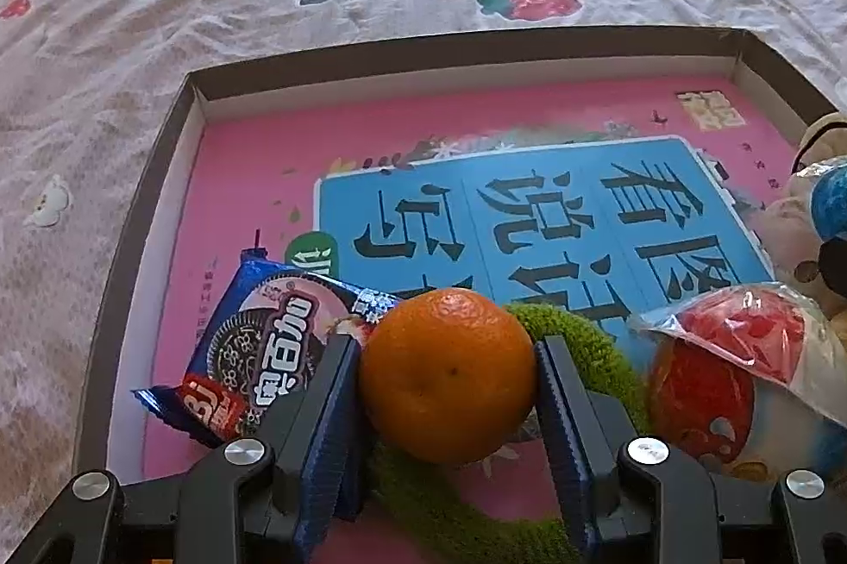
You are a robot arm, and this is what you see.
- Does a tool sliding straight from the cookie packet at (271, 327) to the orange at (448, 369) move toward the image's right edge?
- Yes
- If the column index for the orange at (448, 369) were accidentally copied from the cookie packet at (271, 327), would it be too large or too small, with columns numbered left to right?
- Too small
